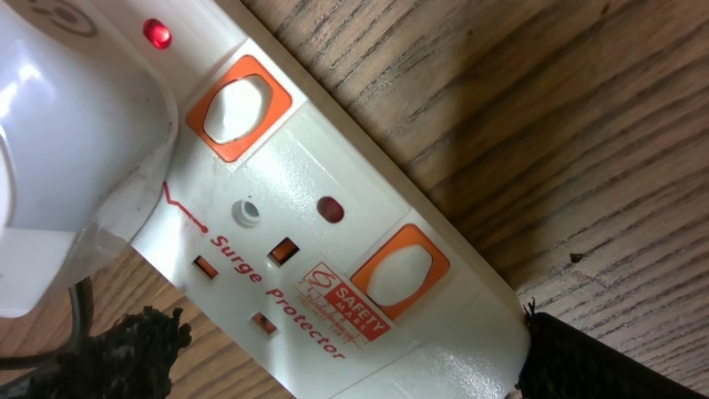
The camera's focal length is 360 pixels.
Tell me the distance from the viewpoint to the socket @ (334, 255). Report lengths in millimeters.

88 mm

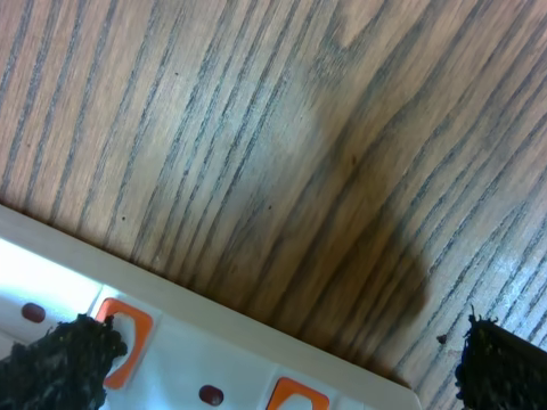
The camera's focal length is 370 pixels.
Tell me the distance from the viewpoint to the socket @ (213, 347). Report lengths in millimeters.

106 mm

